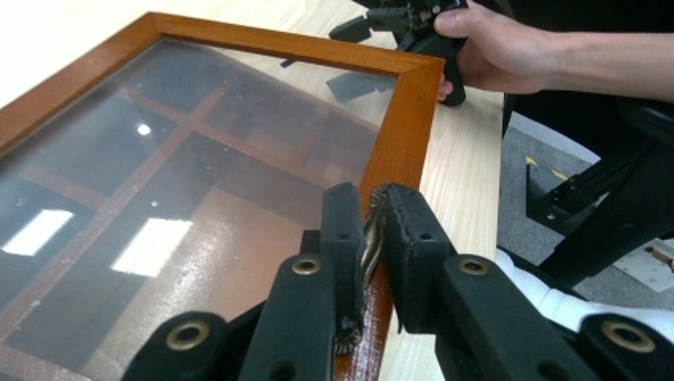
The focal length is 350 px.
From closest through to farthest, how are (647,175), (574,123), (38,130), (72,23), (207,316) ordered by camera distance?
(207,316), (38,130), (72,23), (647,175), (574,123)

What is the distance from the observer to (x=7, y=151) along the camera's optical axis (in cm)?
17.1

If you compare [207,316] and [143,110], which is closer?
[207,316]

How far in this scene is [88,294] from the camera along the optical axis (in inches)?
4.83

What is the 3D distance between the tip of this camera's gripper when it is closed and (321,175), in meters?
0.072

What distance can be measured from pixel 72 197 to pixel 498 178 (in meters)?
0.340

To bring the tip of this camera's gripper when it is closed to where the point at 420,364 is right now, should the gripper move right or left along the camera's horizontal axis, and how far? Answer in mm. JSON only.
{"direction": "right", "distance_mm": 43}

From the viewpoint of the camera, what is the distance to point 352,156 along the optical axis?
18.9 cm

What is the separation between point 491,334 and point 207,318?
0.048 m

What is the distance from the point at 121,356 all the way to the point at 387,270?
87 mm

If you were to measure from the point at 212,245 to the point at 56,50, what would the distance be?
9.34 inches

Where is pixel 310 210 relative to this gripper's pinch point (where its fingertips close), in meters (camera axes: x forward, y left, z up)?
(0.055, 0.022, -0.002)

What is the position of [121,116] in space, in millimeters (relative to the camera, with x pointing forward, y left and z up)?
(194, 122, 42)

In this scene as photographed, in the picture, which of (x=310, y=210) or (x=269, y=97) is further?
(x=269, y=97)

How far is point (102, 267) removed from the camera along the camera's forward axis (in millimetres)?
133

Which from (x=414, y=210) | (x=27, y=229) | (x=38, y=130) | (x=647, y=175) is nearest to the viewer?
(x=414, y=210)

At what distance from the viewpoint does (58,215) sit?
15.1cm

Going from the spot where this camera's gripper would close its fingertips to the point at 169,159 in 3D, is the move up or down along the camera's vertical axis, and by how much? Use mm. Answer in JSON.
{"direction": "up", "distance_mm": 24}

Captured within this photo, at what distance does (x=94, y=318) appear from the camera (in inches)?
4.55

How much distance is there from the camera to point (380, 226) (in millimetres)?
106

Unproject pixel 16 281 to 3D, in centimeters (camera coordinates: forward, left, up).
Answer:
(12.2, 11.4, -3.2)

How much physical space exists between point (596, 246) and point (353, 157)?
42.7 cm

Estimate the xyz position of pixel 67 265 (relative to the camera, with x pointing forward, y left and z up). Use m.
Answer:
(0.131, 0.103, -0.029)

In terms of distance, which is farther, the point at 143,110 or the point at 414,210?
the point at 143,110

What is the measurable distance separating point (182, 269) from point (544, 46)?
0.330m

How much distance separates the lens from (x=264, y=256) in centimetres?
15.0

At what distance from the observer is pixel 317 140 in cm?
19.5
